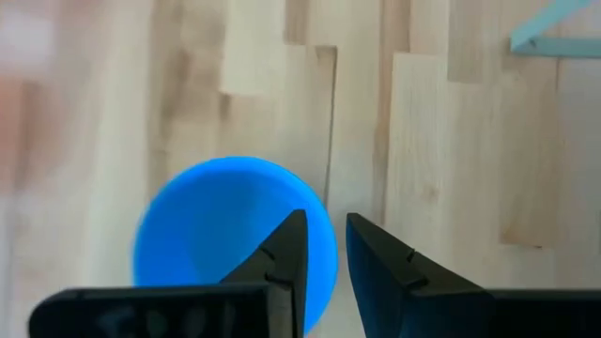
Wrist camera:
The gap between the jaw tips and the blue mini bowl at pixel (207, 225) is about 0.14 m.
